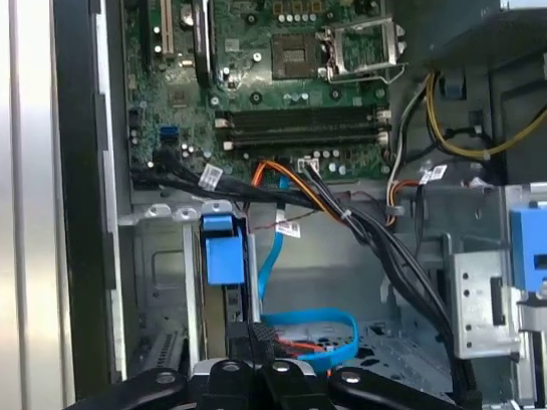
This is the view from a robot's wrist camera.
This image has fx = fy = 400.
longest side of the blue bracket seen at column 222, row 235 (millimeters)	41
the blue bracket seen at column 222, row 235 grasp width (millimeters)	22
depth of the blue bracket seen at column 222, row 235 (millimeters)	238
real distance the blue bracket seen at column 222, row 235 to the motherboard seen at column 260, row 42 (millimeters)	219
